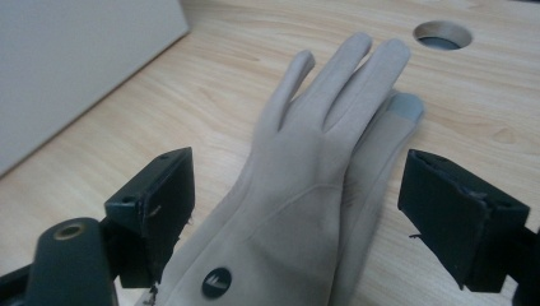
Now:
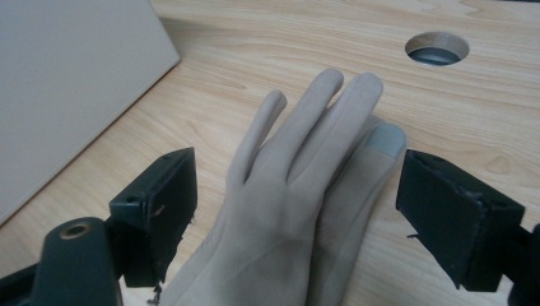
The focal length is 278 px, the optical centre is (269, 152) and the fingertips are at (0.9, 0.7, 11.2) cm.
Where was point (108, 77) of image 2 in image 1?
[118, 36]
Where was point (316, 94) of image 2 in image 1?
[349, 53]
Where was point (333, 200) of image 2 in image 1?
[358, 157]
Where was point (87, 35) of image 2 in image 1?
out of view
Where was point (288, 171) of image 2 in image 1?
[324, 120]
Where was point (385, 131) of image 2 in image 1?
[404, 99]
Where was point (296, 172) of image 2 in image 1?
[331, 122]
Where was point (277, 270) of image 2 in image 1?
[313, 213]
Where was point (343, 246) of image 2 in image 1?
[368, 200]
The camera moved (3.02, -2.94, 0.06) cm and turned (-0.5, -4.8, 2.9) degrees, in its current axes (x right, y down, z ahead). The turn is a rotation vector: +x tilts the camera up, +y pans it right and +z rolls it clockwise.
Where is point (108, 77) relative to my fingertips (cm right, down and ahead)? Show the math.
Match in image 1: (118, 36)
Lens distortion: small
Without the rotation = (118, 36) rotated by (0.5, 4.8, -2.9) degrees = (141, 45)
Shift in x = 141 − 108 = 33 px
Pixels from centre = 141 − 269 = -128 px
Depth = (focal length × move right − pixels from centre × move ahead) / shift = (278 × 3.02 − (-128) × 0.06) / 33 = (839.56 − (-7.68)) / 33 = 847.24 / 33 = 25.7 cm
Right of the camera ≈ -15.0 cm
Down from the camera ≈ -7.1 cm
From the fingertips = (right, down, depth) − fingertips = (-15.0, -7.1, 25.7) − (0.9, 0.7, 11.2) = (-15.9, -7.8, 14.5) cm
Would closing now pinch that exact spot? no
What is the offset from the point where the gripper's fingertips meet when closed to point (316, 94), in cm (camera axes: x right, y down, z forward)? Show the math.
Match in image 1: (349, 53)
Lens distortion: small
Without the rotation = (349, 53) rotated by (0.5, 4.8, -2.9) degrees = (370, 43)
Shift in x = 370 − 316 = 54 px
Pixels from centre = 370 − 269 = 101 px
Depth = (focal length × move right − pixels from centre × move ahead) / shift = (278 × 3.02 − 101 × 0.06) / 54 = (839.56 − 6.06) / 54 = 833.5 / 54 = 15.4 cm
Right of the camera = (x − centre x) × depth / focal length = (316 − 269) × 15.4 / 278 = 2.6 cm
Down from the camera = (y − centre y) × depth / focal length = (94 − 152) × 15.4 / 278 = -3.2 cm
From the fingertips = (right, down, depth) − fingertips = (2.6, -3.2, 15.4) − (0.9, 0.7, 11.2) = (1.7, -3.9, 4.2) cm
Would closing now pinch that exact spot? no
